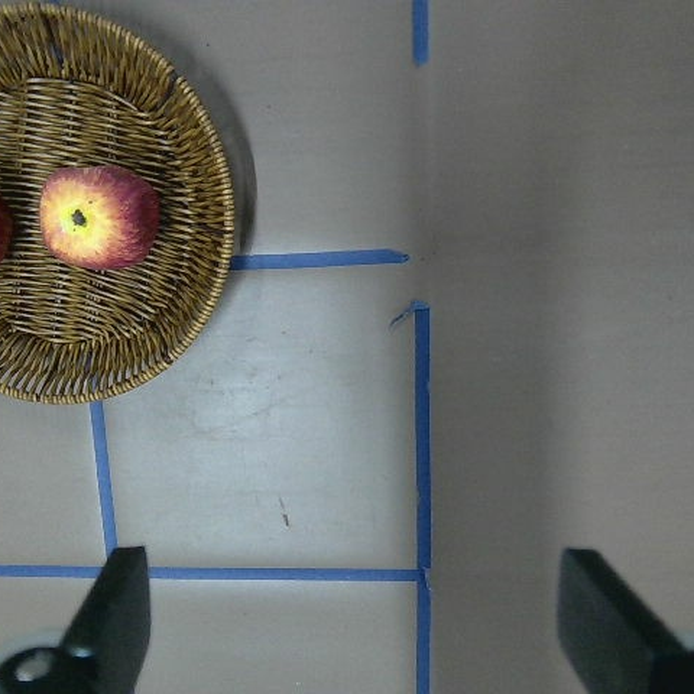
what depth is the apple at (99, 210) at 39.5 cm.
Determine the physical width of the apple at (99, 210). 6.9 cm.
